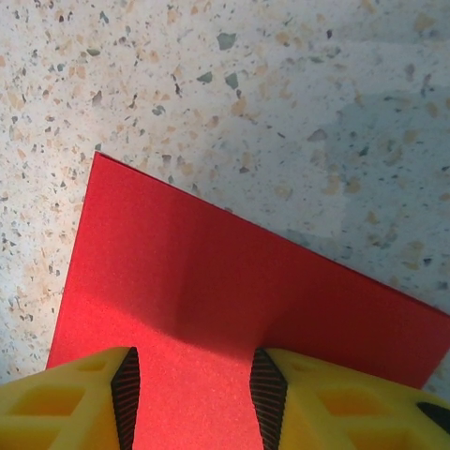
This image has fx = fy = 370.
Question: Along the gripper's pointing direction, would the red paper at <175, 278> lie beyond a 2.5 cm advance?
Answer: nope

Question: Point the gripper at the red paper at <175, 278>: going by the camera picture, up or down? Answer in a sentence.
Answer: Judging by the wrist camera, the tool tip reaches alignment with the red paper at <175, 278> by moving up.

